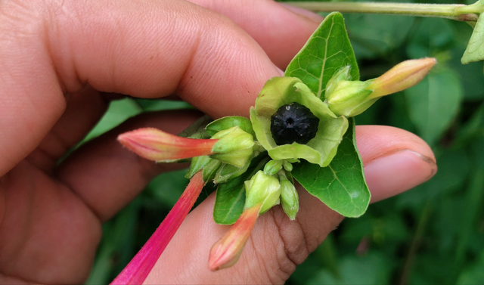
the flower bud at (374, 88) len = 0.020 m
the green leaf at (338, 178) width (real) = 0.011 m
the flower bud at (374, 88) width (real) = 0.008 m
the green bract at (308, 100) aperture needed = 0.018 m
